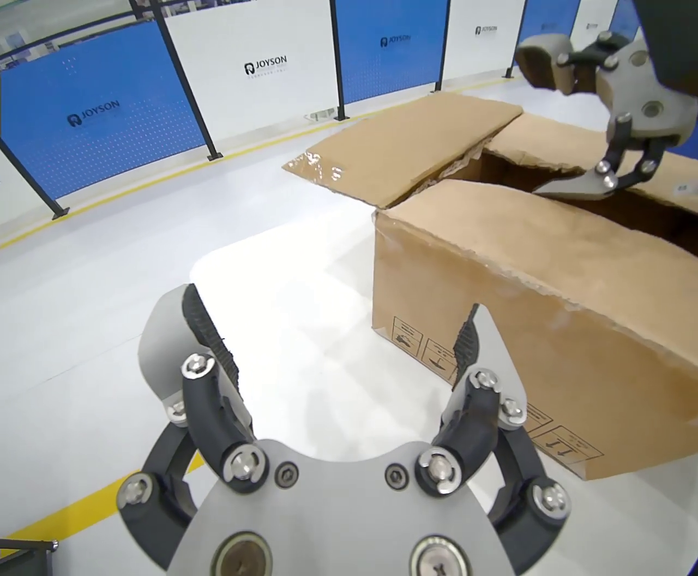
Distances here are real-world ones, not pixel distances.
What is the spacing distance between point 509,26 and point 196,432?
5035mm

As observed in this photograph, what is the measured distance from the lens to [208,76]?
6.574ft

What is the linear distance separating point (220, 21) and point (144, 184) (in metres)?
1.412

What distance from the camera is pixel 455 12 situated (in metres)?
2.607

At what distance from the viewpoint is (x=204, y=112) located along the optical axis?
2139 millimetres

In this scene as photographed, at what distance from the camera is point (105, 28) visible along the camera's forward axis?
1549 mm

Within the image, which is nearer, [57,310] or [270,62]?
[57,310]

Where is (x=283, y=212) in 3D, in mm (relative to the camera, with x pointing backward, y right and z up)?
(-1705, -361, 533)

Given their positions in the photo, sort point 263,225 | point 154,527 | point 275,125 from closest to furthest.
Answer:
1. point 154,527
2. point 263,225
3. point 275,125

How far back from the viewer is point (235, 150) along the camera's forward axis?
241.4 cm

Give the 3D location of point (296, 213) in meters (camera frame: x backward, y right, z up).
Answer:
(-1.684, -0.275, 0.523)

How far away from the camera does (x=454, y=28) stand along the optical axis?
2716 millimetres

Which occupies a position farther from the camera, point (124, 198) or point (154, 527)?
point (124, 198)

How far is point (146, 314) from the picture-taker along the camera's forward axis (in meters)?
1.270

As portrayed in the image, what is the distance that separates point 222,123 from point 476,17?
3.162m

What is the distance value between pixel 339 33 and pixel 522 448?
3.273 meters

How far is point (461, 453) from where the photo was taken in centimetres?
6.6

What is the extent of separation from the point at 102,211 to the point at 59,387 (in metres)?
1.519

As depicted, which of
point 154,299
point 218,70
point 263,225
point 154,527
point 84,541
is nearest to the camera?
point 154,527

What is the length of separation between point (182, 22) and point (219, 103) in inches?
22.55

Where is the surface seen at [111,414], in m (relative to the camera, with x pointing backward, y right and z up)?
(-0.969, -0.895, -0.474)

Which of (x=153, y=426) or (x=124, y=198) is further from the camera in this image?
(x=124, y=198)

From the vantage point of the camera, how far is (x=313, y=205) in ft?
5.657
